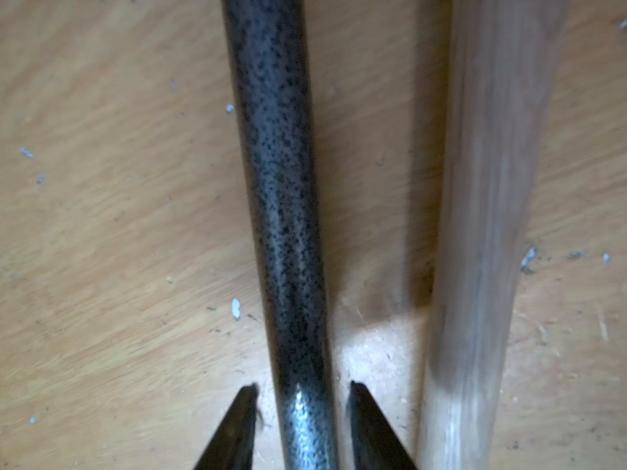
<question>By how much, and which way, is the wooden handle seen at (490,203) off to the side of the gripper? Reply in plain English.</question>
<answer>It comes to 5.4 centimetres right.</answer>
<question>What is the projected distance from the fingertips to the wooden handle seen at (490,203) along the approach direction? Reply in plain English.</question>
<answer>Roughly 1.4 centimetres ahead of the tips.</answer>
<question>Vertically, in the tool's frame, how far is it from the tool tip's line to the wooden handle seen at (490,203)? Reply in plain English.</question>
<answer>The wooden handle seen at (490,203) is 5.9 centimetres up.</answer>
